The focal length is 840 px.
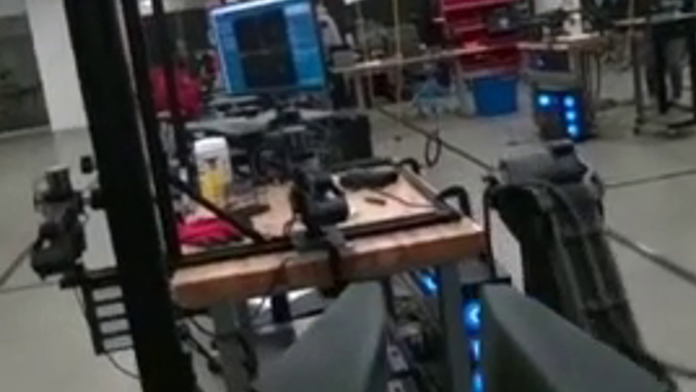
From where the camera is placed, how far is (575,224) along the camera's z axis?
26.80 inches

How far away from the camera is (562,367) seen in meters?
0.082

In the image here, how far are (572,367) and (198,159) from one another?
2.848m

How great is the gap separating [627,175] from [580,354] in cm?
575.8

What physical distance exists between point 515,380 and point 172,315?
0.677m

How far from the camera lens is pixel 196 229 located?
2.387 metres

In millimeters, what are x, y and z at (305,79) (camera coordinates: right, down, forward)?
(-176, -486, 3481)

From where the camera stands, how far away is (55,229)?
1.972 m

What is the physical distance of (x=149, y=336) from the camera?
0.736m

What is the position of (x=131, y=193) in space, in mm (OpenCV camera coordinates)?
(-182, -3, 709)

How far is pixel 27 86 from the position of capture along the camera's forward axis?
5.762m

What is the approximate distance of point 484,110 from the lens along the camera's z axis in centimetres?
662.4

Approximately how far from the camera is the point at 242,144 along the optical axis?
2994mm

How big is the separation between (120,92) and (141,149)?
51mm

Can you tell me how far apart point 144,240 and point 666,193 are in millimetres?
4812

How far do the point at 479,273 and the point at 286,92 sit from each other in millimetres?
1290

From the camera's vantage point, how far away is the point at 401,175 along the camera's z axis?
2.796 metres

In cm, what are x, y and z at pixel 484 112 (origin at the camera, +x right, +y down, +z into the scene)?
(108.3, -66.2, 664.3)
